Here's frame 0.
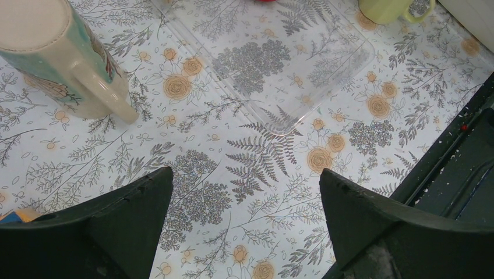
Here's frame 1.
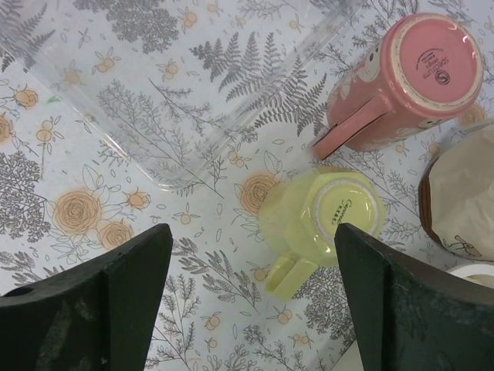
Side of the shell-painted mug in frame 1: right.
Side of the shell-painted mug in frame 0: left.
